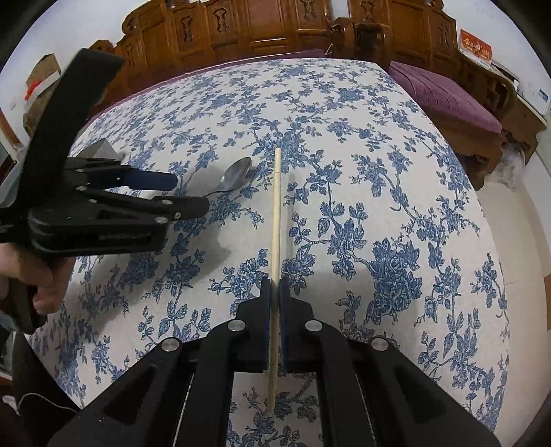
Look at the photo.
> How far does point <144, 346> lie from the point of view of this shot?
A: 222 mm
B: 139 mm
B: 139 mm
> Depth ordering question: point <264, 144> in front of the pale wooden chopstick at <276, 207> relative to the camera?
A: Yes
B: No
B: No
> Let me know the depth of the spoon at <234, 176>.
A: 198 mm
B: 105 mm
A: 198 mm
